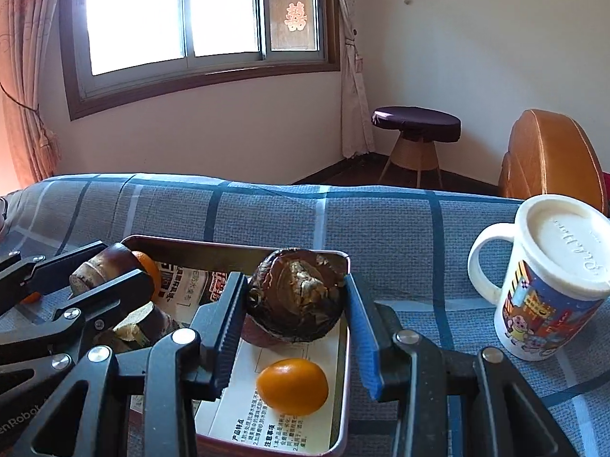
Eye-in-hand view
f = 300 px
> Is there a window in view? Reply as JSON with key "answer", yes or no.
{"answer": "yes"}
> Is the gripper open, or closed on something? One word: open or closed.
Closed
> I'm wondering whether the brown fruit at (294, 299) is less wide than 8.9 centimetres. Answer yes or no.
Yes
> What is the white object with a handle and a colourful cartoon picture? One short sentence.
It is a mug with a lid.
